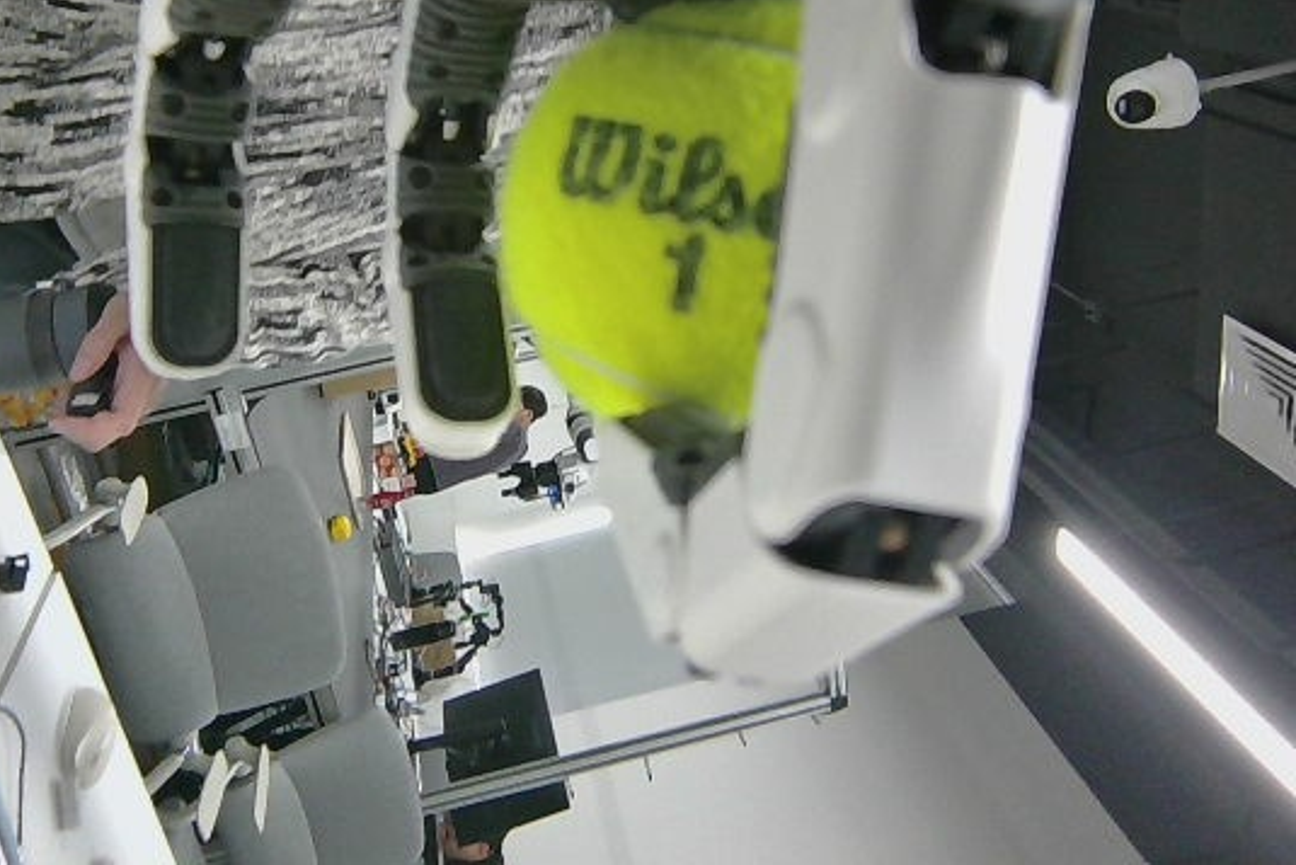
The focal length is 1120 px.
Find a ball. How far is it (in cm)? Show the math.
Pixel: (655, 272)
Edges: (615, 418), (665, 9)
Apparent size = sqrt((665 - 615)**2 + (418 - 9)**2) = 412 px
Real size ~ 3.9 cm
Depth = focal length * real size / apparent size = 1120 * 3.9 / 412 = 10.6 cm
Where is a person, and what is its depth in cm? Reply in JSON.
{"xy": [15, 42], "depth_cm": 95.5}
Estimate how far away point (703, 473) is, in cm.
9.1
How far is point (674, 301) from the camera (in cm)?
10.2
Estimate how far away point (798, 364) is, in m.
0.075
